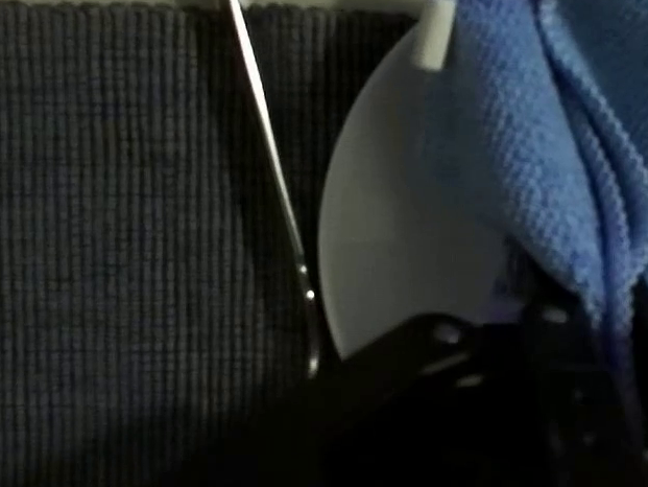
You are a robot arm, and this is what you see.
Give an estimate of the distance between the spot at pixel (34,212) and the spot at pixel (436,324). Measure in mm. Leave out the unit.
117
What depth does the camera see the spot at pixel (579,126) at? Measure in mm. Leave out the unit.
132
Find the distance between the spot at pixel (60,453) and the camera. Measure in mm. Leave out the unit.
203
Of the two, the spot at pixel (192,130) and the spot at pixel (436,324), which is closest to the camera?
spot at pixel (436,324)
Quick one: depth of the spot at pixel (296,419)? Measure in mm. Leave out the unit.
102
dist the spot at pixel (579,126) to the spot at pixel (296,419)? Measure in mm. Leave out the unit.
72
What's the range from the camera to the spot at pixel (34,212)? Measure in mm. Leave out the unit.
197
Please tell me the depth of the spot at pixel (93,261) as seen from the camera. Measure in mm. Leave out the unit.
197
